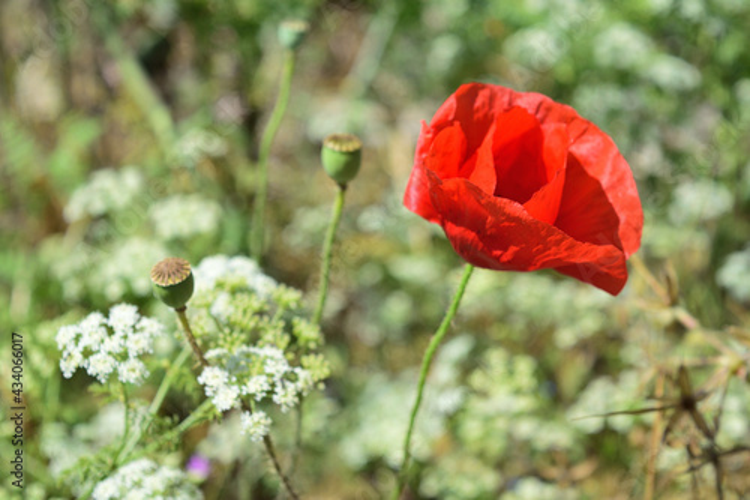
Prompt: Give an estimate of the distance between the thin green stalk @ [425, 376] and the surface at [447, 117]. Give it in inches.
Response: 2.7 inches

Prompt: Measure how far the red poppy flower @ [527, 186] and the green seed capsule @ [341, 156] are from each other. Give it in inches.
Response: 2.0 inches

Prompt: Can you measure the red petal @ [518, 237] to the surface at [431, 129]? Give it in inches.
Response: 1.5 inches

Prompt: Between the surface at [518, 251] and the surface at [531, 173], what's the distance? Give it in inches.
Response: 1.4 inches

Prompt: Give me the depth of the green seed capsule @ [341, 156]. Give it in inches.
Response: 12.2 inches

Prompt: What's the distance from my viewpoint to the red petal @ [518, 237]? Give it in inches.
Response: 10.8 inches

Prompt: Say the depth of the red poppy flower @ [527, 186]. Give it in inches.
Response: 12.1 inches

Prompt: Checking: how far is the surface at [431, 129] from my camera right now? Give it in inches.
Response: 11.4 inches

